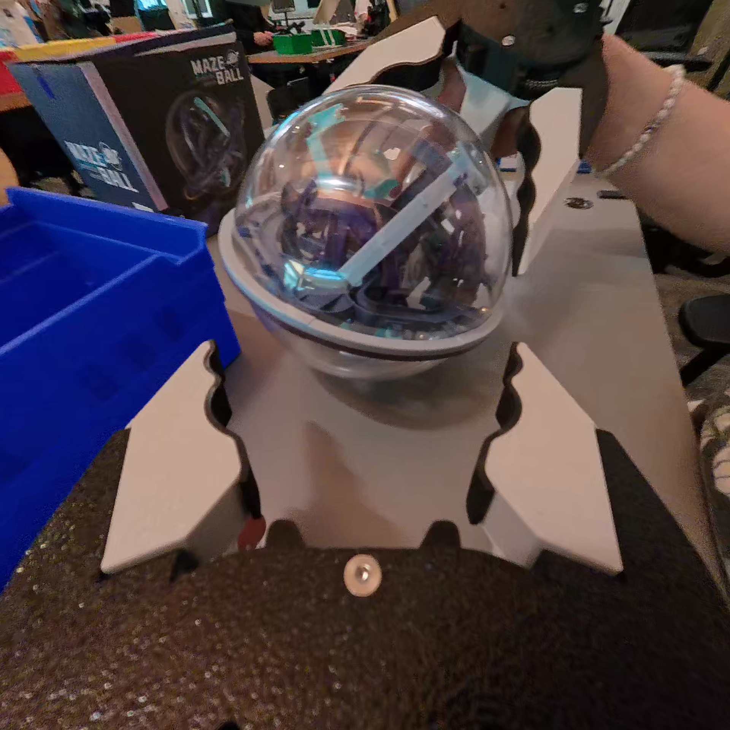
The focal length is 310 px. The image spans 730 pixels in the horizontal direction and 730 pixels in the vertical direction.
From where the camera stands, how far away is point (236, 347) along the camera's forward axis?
0.243m

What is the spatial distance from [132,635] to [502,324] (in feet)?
0.880

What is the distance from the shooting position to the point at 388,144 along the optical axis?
0.398ft

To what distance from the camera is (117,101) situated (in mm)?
272

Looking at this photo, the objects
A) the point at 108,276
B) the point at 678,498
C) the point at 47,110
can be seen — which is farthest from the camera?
the point at 47,110

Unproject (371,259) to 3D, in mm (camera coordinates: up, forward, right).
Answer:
(40, 116, 2)

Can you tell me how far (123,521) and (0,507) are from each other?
0.447 feet

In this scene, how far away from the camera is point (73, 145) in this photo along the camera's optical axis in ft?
1.120

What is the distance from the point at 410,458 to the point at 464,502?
37 millimetres

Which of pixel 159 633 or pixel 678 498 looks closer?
pixel 159 633

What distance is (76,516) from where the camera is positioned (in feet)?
0.203

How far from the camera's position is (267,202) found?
0.413 feet

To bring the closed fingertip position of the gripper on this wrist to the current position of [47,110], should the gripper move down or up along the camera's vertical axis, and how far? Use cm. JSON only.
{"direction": "up", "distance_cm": 25.3}

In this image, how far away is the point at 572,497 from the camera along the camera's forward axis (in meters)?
0.066

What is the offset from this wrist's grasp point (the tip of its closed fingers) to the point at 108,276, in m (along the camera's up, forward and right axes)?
(0.062, 0.112, -0.222)

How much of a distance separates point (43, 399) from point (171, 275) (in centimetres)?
8.1

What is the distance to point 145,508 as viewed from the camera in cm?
6.3

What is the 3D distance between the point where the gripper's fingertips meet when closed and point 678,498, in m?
0.187

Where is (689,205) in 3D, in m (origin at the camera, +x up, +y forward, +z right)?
(0.124, 0.238, 0.252)

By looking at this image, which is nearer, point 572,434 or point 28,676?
point 28,676

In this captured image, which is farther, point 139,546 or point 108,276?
point 108,276

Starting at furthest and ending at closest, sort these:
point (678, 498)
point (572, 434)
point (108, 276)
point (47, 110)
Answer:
point (47, 110), point (108, 276), point (678, 498), point (572, 434)

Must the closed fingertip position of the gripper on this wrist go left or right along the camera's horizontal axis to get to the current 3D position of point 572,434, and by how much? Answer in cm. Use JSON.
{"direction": "right", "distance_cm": 5.5}

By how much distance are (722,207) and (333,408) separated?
1.073 feet

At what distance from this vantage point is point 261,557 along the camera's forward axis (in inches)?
2.06

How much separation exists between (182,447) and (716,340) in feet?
1.419

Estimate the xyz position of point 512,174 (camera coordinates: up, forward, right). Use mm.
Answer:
(282, 454, 219)
